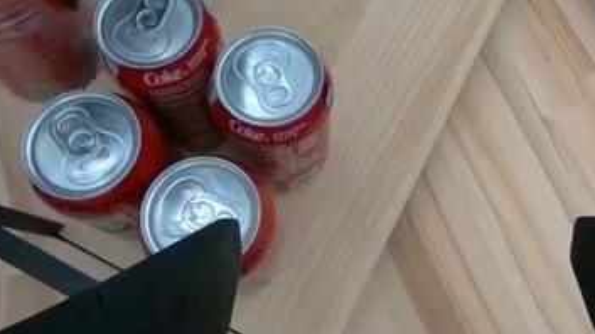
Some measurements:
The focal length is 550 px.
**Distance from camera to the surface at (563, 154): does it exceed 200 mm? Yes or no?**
Yes.

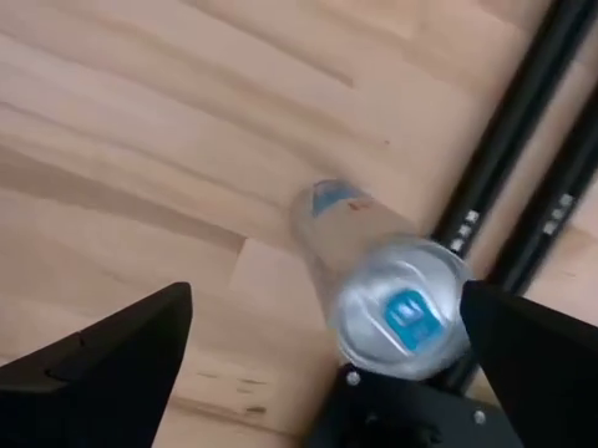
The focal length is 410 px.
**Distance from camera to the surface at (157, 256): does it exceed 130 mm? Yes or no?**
Yes.

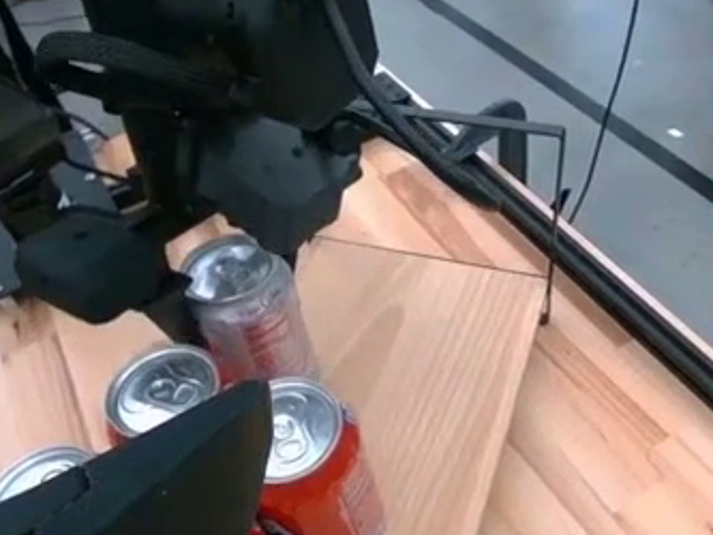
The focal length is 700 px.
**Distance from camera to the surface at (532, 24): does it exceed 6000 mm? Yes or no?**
No.

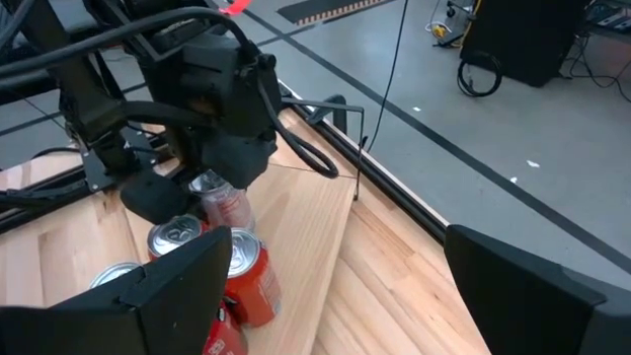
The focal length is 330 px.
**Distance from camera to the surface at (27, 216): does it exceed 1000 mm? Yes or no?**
No.

